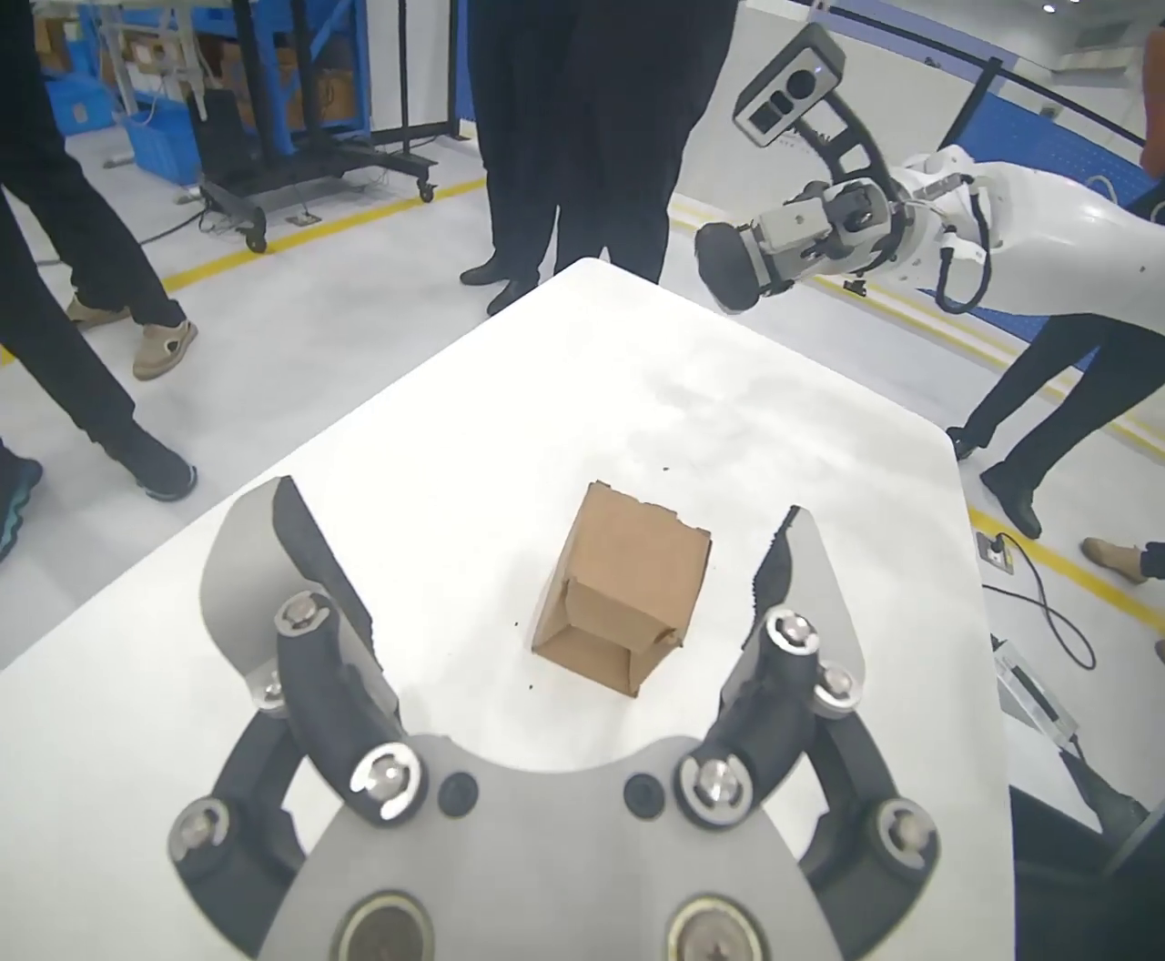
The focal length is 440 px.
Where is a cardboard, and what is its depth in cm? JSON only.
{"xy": [629, 575], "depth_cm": 22.5}
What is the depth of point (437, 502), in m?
0.336
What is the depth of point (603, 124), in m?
0.930
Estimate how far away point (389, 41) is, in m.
2.337
